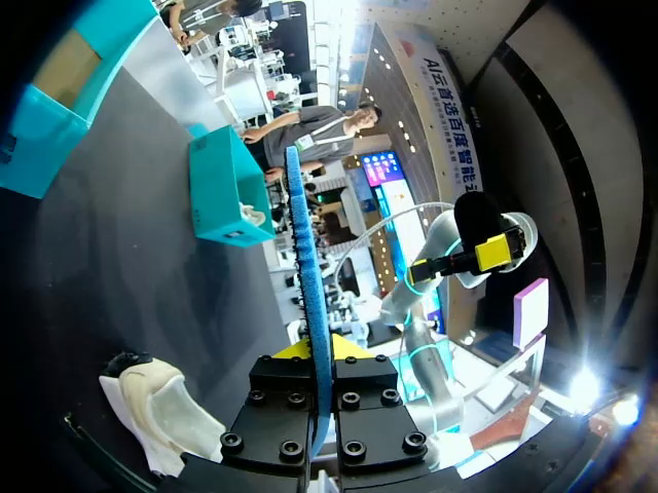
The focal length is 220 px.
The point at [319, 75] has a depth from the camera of five hundred eleven centimetres.
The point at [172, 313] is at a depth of thirty-two centimetres.
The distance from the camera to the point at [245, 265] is eighty centimetres.
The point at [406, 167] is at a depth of six hundred sixty-two centimetres.
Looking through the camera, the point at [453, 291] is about five hundred four centimetres away.
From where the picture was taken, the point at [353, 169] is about seven hundred centimetres away.
